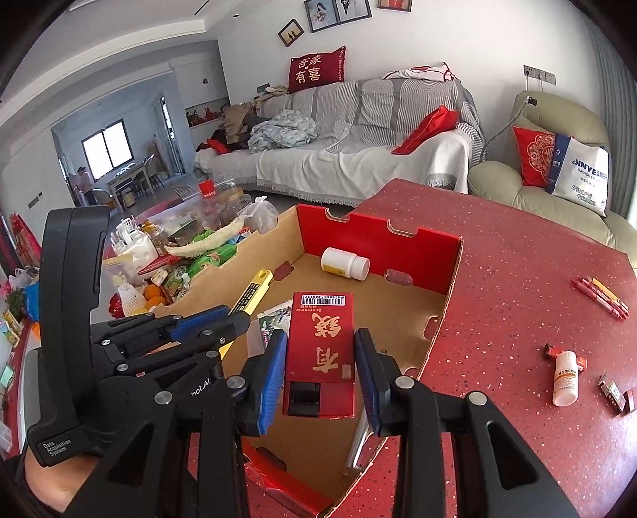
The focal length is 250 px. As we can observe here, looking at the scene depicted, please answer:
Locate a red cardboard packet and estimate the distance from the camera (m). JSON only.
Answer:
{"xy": [321, 351], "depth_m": 0.114}

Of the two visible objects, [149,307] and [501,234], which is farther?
[149,307]

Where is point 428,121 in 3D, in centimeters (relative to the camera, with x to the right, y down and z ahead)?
(53.3, -74.6, 96.0)

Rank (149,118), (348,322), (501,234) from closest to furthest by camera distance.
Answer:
(348,322) < (501,234) < (149,118)

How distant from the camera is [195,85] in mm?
3042

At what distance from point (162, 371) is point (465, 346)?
283 mm

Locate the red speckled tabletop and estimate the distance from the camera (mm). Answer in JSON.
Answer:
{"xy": [518, 279], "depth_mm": 291}

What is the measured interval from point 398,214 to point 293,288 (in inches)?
11.08

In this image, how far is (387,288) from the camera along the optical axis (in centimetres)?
32.4

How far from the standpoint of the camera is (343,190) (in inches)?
52.82

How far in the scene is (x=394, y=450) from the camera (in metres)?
0.169

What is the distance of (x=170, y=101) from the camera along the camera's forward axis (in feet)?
10.458

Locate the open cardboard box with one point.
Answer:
(446,295)

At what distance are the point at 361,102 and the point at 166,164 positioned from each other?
14.466 ft

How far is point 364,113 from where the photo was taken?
1.540m

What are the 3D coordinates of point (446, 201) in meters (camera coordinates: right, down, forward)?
(0.298, -0.167, 0.510)

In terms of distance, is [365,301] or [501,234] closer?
[365,301]

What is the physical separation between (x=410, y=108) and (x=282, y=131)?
0.976 m

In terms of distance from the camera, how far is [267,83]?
220.9cm

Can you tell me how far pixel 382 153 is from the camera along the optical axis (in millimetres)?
1158
